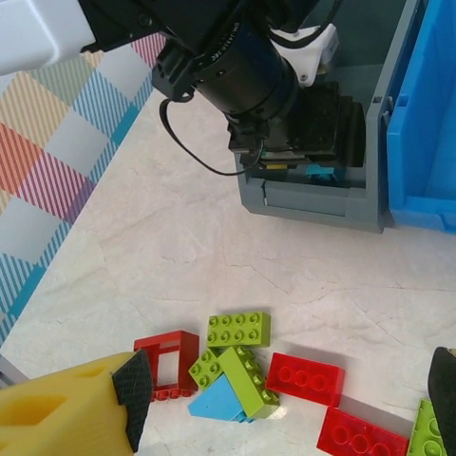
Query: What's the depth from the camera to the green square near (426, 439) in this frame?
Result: The depth is 10.8in.
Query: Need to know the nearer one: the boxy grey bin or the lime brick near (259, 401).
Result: I'd say the lime brick.
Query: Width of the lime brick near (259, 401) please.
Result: Close to 1.1in.
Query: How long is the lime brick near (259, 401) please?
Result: It's about 2.7in long.
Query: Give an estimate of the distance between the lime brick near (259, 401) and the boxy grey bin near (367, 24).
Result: ~16.1in
